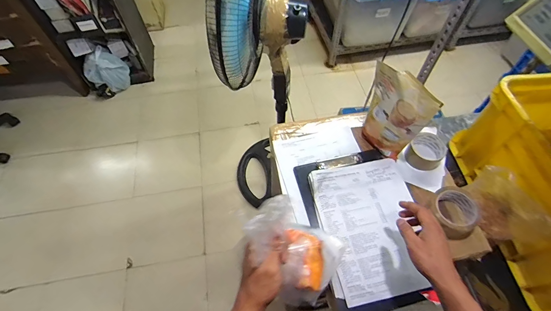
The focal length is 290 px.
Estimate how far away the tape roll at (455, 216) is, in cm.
63.3
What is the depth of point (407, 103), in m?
0.64
